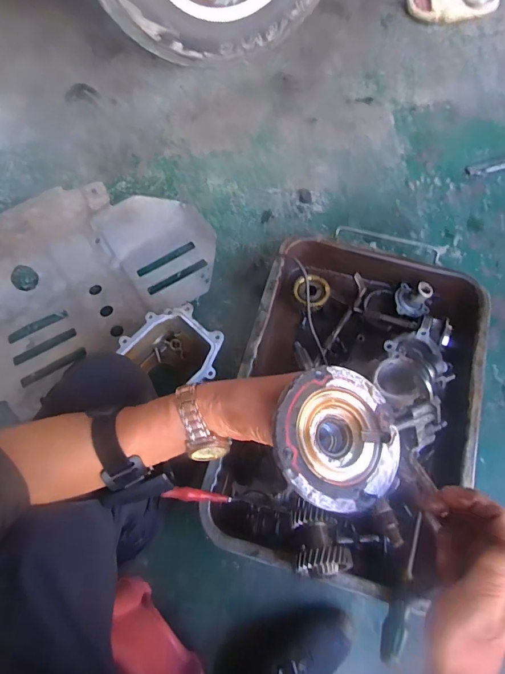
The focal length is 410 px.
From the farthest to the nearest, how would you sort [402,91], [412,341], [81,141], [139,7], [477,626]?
[402,91]
[81,141]
[139,7]
[412,341]
[477,626]

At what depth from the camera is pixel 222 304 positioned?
938 mm

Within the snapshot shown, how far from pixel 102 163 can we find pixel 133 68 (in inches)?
13.08

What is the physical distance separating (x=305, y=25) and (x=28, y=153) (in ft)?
2.980

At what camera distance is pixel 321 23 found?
1255 millimetres

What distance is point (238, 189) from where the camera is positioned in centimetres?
108.7

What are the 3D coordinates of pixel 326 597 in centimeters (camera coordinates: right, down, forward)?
(12.6, 44.6, 69.6)

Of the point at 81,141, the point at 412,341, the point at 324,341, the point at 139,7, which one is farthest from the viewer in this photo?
the point at 81,141

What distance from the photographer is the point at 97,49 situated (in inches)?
44.92

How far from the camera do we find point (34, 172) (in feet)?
3.543

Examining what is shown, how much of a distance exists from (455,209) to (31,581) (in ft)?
3.626

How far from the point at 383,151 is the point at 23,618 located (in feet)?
3.987

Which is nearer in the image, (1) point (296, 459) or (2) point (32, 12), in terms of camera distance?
(1) point (296, 459)

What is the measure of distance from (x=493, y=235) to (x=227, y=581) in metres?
0.962

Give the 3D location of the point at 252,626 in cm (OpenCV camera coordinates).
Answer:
(0.0, 49.5, 69.7)

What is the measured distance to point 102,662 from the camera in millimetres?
420

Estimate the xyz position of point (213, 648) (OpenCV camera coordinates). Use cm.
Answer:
(-6.7, 53.4, 69.8)

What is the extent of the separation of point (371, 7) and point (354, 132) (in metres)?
0.568

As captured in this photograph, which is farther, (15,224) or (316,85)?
(316,85)

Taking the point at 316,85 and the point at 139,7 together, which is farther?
the point at 316,85

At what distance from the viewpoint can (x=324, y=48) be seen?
1.241 m

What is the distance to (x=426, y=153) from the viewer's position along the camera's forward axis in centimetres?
110.2

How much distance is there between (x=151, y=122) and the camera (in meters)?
1.218
